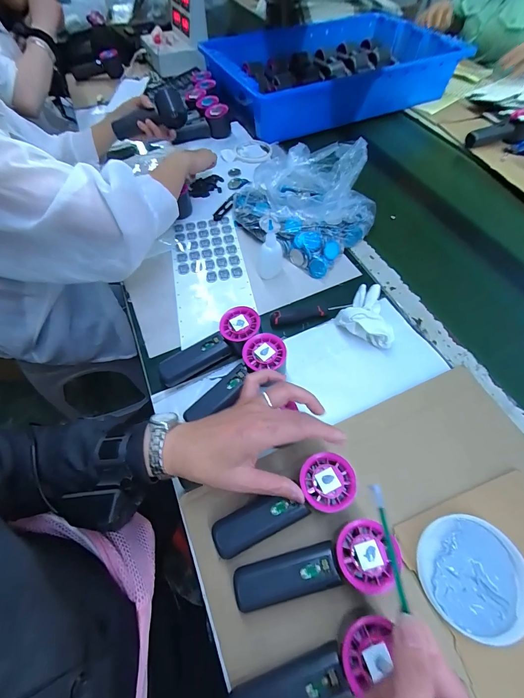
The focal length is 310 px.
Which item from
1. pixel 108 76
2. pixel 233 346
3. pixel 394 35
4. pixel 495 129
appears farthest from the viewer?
pixel 108 76

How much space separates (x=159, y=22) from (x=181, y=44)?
0.279 metres

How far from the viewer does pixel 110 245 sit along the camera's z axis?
46.2 cm

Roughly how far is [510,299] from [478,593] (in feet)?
1.868

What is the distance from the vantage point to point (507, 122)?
0.739 meters

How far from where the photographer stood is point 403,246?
2.239 ft

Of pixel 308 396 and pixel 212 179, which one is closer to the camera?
pixel 308 396

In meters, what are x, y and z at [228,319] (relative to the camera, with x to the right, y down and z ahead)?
(-0.047, -0.042, 0.438)

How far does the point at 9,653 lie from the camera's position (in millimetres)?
161

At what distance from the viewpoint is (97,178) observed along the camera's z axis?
0.428 m

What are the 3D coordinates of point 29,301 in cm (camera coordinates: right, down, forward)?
(-43.2, -8.9, 57.8)

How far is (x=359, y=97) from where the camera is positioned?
784 mm

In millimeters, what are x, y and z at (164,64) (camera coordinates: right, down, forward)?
(-300, -877, 956)

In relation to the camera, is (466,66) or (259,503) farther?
(466,66)

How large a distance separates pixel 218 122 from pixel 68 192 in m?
0.534

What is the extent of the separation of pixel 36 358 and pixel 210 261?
43.2 cm

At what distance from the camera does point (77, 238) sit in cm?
45.4

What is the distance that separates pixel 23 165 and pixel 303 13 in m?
1.287

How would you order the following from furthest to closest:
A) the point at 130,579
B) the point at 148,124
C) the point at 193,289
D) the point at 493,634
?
the point at 148,124
the point at 193,289
the point at 130,579
the point at 493,634

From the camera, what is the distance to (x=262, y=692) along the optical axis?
0.850 ft

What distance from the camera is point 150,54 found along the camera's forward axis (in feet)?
3.447

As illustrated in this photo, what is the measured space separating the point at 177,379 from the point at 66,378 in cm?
59.3

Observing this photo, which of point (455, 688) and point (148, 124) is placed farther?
point (148, 124)
